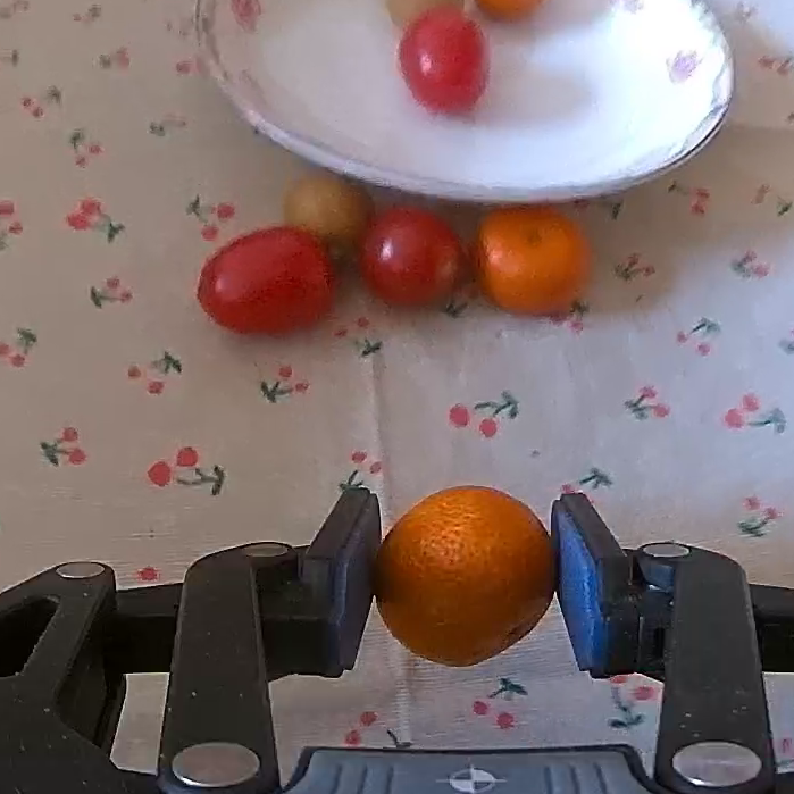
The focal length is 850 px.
The small orange at (464, 571) sits, compared with the white plate at (602, 90), to the left in the photo.
the depth move for the white plate at (602, 90) to reach the small orange at (464, 571), relative to the camera, is closer
In image terms, the vertical direction the small orange at (464, 571) must move to reach the white plate at (602, 90) is up.
